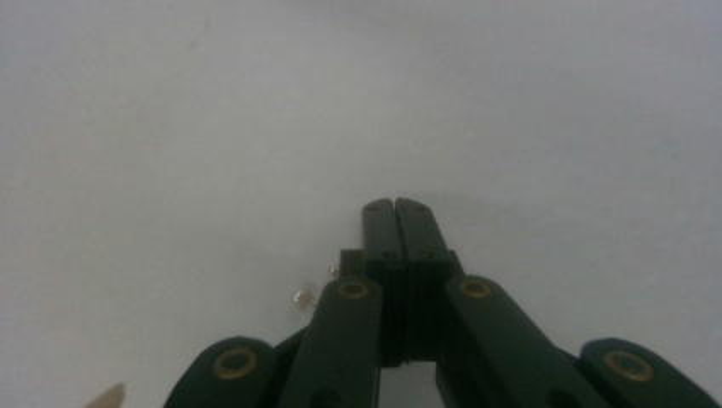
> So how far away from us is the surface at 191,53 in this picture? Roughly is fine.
13 cm.
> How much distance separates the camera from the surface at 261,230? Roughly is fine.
12 cm.
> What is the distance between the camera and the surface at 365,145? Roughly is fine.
12 cm.
